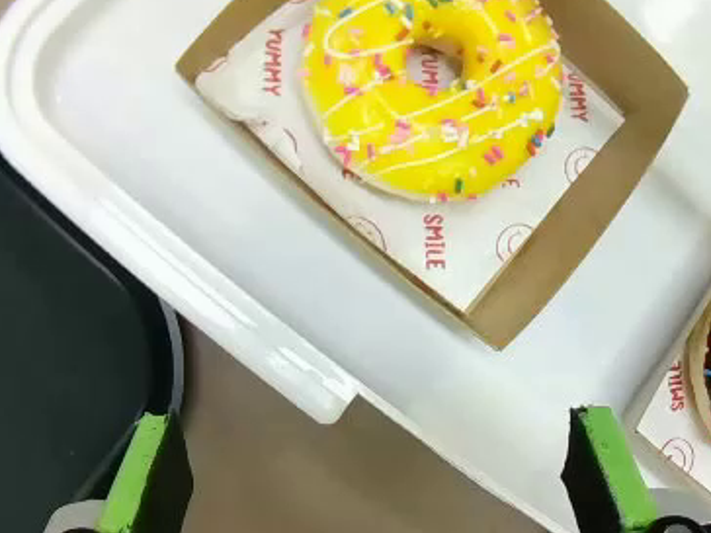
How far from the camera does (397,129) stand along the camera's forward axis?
0.224 m

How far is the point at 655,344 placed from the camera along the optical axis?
26.8 centimetres

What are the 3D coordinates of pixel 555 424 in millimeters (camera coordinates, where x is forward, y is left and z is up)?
(260, -76, -62)

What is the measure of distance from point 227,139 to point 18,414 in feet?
0.418

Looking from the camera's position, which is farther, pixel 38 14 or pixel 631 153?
pixel 631 153

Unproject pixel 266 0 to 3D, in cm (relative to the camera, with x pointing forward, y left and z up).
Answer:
(23.9, 3.3, 9.4)

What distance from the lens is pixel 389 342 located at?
25.2cm

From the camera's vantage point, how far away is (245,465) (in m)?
0.248

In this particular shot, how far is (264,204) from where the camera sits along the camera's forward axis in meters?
0.250

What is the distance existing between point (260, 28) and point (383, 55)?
0.169 ft

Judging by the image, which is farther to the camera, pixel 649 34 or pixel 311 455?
pixel 649 34

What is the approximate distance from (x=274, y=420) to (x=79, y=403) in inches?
2.81

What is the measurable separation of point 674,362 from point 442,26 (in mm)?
155

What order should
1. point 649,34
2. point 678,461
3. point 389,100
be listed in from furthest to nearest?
point 649,34, point 678,461, point 389,100

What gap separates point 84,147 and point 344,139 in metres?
0.094

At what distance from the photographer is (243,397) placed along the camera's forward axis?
0.819 feet

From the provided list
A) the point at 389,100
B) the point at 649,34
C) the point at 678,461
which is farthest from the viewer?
the point at 649,34

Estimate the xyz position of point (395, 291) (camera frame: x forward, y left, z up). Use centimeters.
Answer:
(25.5, -1.4, -0.9)

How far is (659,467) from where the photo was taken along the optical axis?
258 millimetres

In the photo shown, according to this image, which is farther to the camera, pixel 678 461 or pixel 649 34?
pixel 649 34

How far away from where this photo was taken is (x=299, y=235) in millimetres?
251

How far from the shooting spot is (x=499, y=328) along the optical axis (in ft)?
0.808

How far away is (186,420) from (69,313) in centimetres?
5.7
